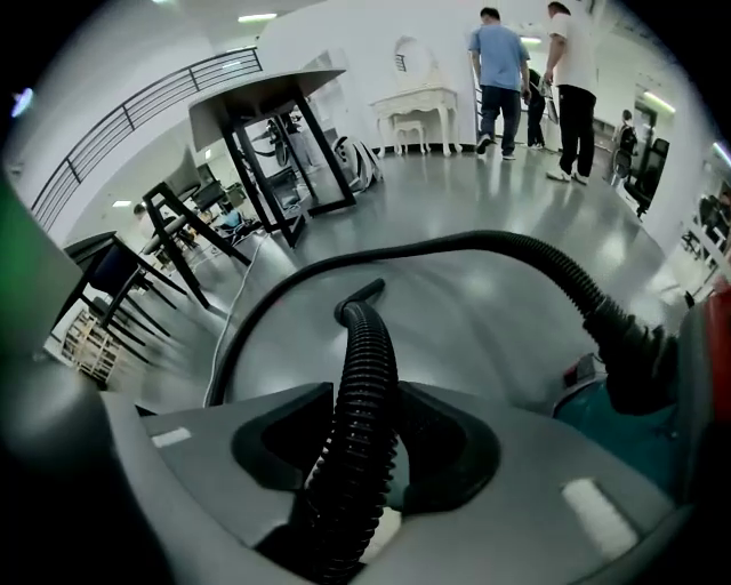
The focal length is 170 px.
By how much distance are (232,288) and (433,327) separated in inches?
38.65

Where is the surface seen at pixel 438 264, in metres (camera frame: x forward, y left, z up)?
(0.548, -0.245, 0.112)

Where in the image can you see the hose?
(363, 378)

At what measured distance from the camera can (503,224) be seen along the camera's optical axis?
600mm

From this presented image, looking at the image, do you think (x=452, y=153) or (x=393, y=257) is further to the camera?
(x=452, y=153)

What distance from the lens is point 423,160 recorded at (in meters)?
1.51

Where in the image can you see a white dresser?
(417, 104)

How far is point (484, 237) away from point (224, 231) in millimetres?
1997

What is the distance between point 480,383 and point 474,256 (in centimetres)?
41.5

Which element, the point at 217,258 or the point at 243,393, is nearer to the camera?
the point at 243,393

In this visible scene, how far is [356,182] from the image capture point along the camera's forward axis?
1.10 metres

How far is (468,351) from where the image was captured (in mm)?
359

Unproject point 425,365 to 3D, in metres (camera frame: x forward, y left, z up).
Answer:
(0.369, -0.139, -0.153)

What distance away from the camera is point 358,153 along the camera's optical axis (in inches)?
39.67

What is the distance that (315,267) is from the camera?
0.67m

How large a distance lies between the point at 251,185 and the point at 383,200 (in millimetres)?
833

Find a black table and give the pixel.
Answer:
(268,104)

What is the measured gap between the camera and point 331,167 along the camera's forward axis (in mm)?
827

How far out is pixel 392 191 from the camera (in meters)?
1.05

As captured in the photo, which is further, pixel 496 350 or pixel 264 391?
pixel 264 391
